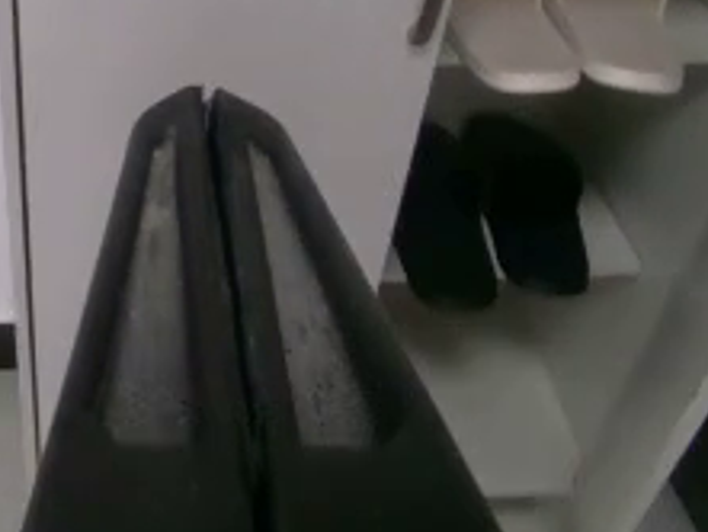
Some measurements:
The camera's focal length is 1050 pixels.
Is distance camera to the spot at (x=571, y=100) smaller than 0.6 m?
no

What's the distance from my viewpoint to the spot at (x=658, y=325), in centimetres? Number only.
90.7

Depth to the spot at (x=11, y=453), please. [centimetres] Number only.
108.6

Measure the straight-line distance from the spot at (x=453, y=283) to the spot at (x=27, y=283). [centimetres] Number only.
34.3

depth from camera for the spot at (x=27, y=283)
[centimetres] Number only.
67.9

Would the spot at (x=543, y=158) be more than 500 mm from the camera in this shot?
yes

